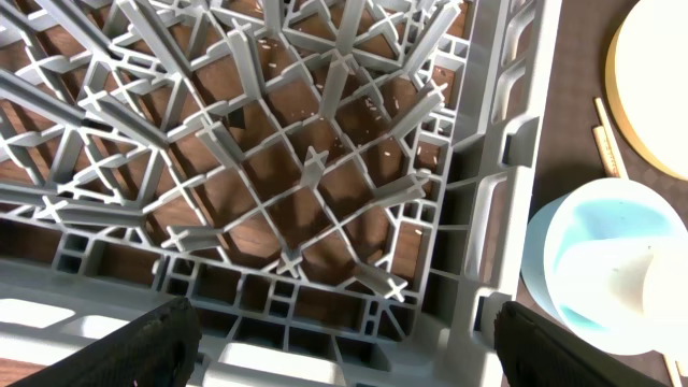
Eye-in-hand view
How far is the surface at (219, 36) located from the surface at (352, 227)? 0.173 m
The surface at (357, 158) or the surface at (499, 333): which one is nearer the camera? the surface at (499, 333)
Give me the depth of the surface at (253, 79). 0.221 m
Tell me the distance from the viewpoint to the surface at (127, 185). 0.242 m
The surface at (253, 79) to the surface at (127, 185), how far? 0.117 m
